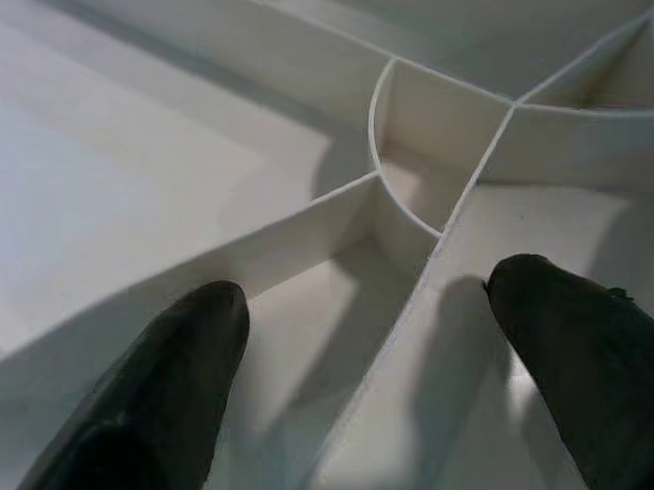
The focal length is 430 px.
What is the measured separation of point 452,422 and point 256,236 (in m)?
0.061

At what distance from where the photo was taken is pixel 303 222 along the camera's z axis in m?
0.102

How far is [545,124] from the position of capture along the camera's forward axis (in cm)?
10.3

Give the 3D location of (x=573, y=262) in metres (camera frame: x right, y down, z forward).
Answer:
(0.065, 0.005, 0.110)

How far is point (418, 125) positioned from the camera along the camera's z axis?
121mm

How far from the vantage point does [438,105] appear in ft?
0.367

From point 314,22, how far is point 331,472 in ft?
0.371

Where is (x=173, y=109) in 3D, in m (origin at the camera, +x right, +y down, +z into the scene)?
(-0.053, -0.047, 0.146)

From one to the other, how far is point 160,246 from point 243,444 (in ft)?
0.189

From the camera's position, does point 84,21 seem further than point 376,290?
Yes

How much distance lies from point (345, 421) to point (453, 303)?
3.9 cm

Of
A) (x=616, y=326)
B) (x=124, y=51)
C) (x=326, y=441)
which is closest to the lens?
(x=616, y=326)

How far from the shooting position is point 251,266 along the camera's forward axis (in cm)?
10.5

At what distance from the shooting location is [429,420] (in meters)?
0.095

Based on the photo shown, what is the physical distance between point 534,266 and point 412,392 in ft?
0.128

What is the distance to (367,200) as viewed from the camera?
0.346 feet

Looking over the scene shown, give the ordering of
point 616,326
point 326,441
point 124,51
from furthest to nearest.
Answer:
point 124,51, point 326,441, point 616,326

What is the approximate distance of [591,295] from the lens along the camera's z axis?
73 mm

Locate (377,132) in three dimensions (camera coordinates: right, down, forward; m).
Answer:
(0.015, -0.032, 0.121)

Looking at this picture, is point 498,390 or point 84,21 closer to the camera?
point 498,390

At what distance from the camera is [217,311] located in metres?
0.084

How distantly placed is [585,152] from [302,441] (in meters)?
0.101

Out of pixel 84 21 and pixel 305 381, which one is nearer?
pixel 305 381
